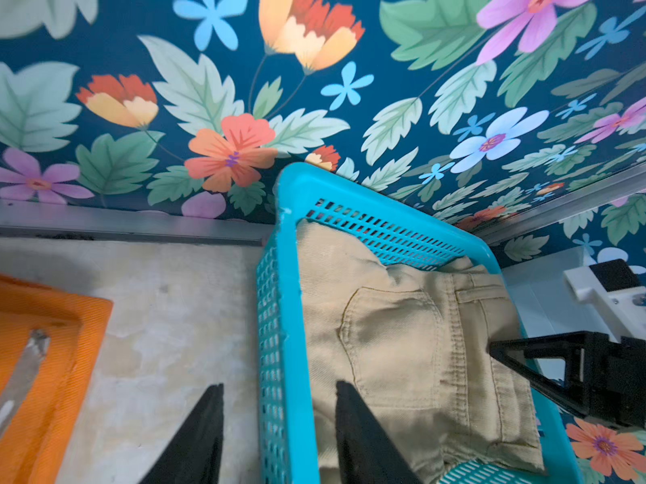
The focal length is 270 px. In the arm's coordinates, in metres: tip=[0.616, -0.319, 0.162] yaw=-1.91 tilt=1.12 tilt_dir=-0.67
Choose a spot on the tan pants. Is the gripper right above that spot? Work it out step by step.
Tan pants: at (392, 348)
Going straight down, the gripper lands at: (177, 407)
Error right in the image ≈ 0.188 m
Error up in the image ≈ 0.050 m
Image right, in the arm's axes = (cos(yaw), sin(yaw)) = (cos(-1.91), sin(-1.91)) = (-0.333, -0.943)
Image up, in the arm's axes = (-sin(yaw), cos(yaw)) = (0.943, -0.333)
Move = error right × image right + error up × image up = 0.188 × (-0.333, -0.943) + 0.050 × (0.943, -0.333) = (-0.015, -0.194) m
New position = tip + move = (0.616, -0.319) + (-0.015, -0.194) = (0.601, -0.513) m
Length of the move = √((-0.015)² + (-0.194)²) = 0.195 m
Lined up (within 0.02 m)? 0.195 ≥ 0.02, so no
